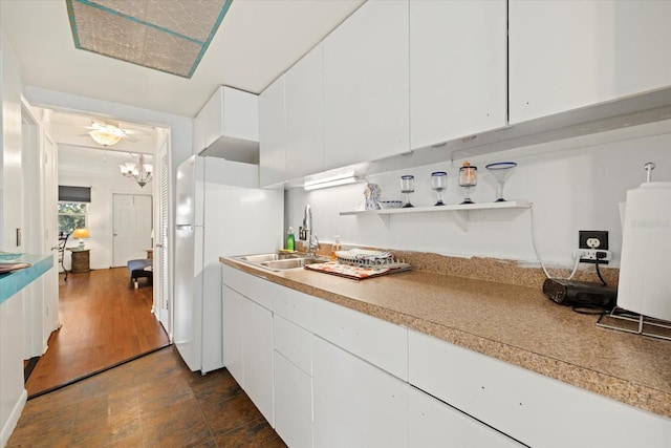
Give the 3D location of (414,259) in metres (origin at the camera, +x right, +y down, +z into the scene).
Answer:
(0.43, 0.19, 1.58)

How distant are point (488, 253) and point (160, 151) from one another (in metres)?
3.51

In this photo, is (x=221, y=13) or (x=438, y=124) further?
(x=221, y=13)

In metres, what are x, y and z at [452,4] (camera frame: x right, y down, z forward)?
(0.43, -0.80, 1.07)

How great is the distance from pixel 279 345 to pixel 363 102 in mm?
1287

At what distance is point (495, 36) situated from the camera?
0.97 meters

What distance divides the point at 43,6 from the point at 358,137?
5.63 feet

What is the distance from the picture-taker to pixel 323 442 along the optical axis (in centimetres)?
121

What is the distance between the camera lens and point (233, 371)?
209cm

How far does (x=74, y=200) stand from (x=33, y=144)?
5893 millimetres

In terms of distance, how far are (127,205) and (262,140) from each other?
764 centimetres

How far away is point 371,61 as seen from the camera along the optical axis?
1.38 meters

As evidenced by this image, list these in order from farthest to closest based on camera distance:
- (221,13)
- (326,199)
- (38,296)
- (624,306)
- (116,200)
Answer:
(116,200), (38,296), (326,199), (221,13), (624,306)

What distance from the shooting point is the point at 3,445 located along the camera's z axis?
5.04 ft

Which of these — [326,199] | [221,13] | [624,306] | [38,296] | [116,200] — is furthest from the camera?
[116,200]

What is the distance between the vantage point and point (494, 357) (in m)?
0.66

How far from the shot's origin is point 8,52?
5.60 feet

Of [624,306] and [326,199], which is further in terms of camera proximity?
[326,199]

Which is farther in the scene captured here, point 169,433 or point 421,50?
point 169,433

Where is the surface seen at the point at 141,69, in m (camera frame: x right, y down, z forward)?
(-1.37, -1.09, 2.06)

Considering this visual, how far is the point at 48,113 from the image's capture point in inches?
121

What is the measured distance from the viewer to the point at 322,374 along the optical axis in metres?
1.20

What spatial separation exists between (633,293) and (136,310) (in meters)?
4.85
